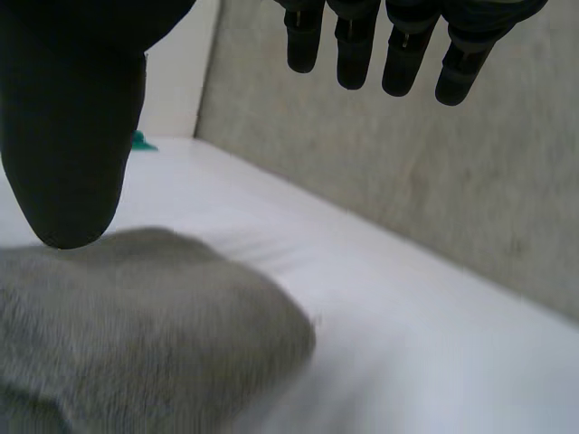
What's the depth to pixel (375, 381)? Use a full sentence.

Along the camera's viewing axis, pixel (375, 381) is 29.1 centimeters out.

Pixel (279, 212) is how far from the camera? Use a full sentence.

Pixel (279, 212) lies at roughly 59.9 centimeters from the camera.

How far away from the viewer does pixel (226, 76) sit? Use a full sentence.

Pixel (226, 76) has a depth from the camera of 88.4 centimeters.

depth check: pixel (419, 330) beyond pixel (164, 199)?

no

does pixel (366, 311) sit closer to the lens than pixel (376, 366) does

no

